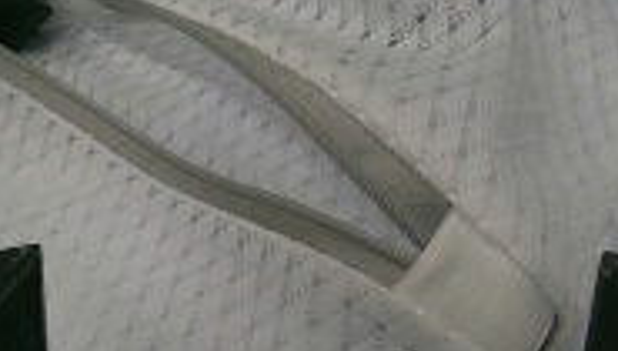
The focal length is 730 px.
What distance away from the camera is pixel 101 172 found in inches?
6.16

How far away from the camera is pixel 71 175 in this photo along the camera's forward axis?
0.16 meters

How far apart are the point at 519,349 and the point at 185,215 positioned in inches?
2.65

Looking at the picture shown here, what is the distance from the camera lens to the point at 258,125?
16.0 centimetres

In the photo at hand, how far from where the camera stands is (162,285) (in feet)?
0.42

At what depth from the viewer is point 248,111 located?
0.533ft

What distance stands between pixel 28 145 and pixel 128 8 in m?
0.05

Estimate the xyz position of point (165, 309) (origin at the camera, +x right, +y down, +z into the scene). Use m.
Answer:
(-0.025, 0.024, 0.125)

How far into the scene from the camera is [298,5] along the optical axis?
7.36 inches

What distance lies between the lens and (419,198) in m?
0.13

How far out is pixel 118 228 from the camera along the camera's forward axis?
0.14 metres

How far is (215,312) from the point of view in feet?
0.40

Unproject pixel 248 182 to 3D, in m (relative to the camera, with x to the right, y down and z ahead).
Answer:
(-0.012, 0.001, 0.146)

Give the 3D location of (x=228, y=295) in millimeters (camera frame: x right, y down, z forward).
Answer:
(-14, 21, 125)

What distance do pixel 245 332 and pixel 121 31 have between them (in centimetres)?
10.0
